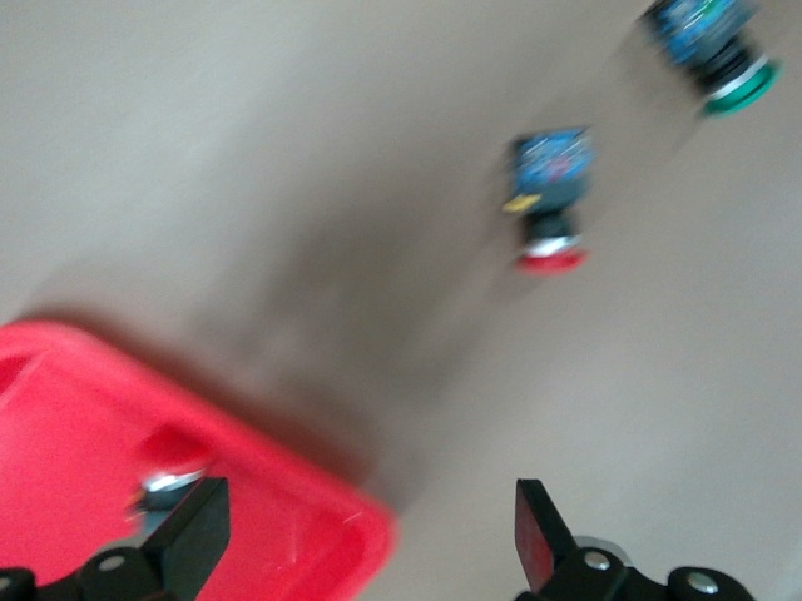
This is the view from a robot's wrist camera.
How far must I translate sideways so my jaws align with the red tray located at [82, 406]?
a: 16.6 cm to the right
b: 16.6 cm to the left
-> b
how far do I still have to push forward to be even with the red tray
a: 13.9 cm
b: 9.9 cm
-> b
